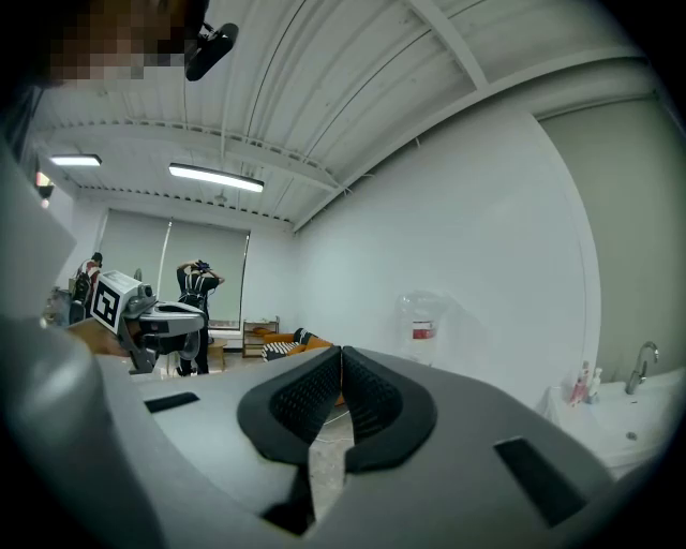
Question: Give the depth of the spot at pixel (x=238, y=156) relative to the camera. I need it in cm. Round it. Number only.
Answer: 128

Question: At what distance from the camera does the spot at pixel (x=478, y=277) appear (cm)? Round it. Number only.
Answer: 77

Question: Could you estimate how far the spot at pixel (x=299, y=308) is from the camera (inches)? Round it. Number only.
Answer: 118

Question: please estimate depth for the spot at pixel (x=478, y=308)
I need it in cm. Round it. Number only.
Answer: 75

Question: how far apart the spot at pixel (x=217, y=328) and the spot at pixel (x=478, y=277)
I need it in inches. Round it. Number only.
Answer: 157

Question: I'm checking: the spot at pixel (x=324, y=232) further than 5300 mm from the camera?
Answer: No.

